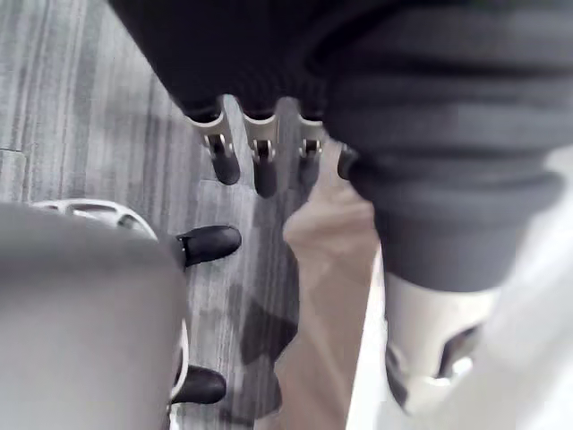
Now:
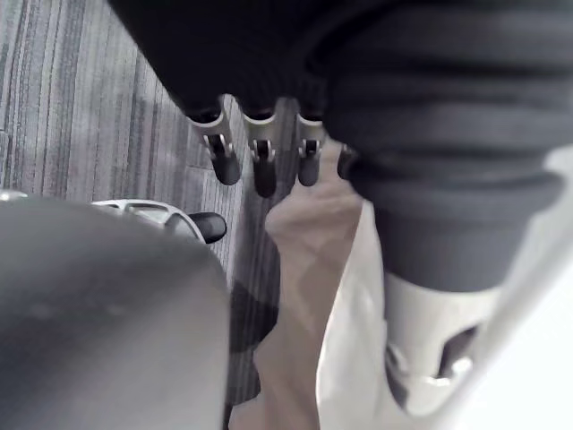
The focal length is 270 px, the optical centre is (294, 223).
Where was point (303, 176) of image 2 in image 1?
on the gripper
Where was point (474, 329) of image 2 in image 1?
on the gripper
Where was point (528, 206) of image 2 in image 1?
on the gripper
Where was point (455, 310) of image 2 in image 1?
on the gripper
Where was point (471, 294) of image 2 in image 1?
on the gripper
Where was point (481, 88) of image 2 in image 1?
on the gripper
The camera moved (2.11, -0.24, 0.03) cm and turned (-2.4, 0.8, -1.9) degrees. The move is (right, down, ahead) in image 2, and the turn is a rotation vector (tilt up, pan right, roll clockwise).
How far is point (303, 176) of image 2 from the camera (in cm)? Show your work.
Same point in image 1: it moves with the camera, so can't triangulate
Estimated depth ≈ 17.6 cm
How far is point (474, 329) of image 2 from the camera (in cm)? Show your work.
Same point in image 1: it moves with the camera, so can't triangulate
Estimated depth ≈ 7.0 cm
